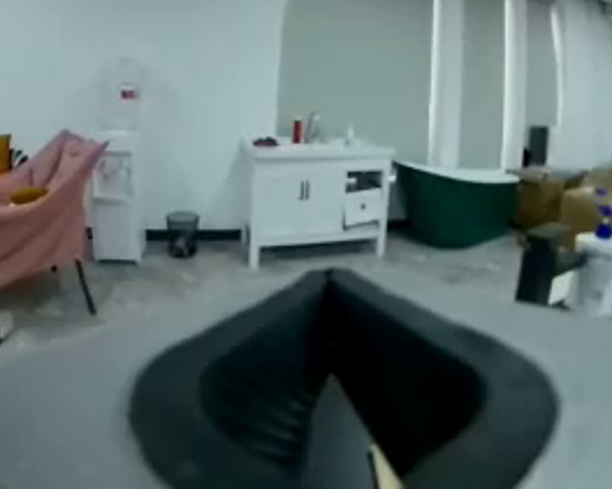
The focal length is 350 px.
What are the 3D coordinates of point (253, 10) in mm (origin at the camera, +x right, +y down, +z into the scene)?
(-396, -1624, 2084)

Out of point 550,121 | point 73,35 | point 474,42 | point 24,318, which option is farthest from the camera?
point 550,121

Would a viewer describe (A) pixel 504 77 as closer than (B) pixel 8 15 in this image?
No

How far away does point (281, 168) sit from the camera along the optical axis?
2.12 m

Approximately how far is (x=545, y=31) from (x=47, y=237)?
15.323ft

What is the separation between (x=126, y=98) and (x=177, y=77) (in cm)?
43.9

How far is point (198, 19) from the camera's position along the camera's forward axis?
2.01 meters

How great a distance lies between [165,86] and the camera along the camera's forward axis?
2138mm

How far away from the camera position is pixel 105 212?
2044 mm

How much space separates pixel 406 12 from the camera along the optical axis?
8.152 ft

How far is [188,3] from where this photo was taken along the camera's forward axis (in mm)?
1945

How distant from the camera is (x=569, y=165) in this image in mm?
3581

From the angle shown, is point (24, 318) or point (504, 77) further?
point (504, 77)

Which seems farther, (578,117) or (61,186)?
(578,117)

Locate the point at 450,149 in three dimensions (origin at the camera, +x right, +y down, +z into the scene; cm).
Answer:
(132.4, -79.5, 297.9)

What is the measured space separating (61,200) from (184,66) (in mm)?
1291

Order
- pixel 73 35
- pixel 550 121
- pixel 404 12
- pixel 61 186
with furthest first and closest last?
pixel 550 121 → pixel 404 12 → pixel 73 35 → pixel 61 186

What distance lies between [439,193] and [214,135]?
1.66 m

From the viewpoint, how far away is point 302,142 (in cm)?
249.5

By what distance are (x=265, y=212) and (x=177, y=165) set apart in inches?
29.56

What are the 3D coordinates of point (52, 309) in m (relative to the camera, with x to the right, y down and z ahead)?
(-1.236, 0.408, 1.642)

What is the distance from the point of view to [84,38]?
6.080ft

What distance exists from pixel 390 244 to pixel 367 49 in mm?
1589
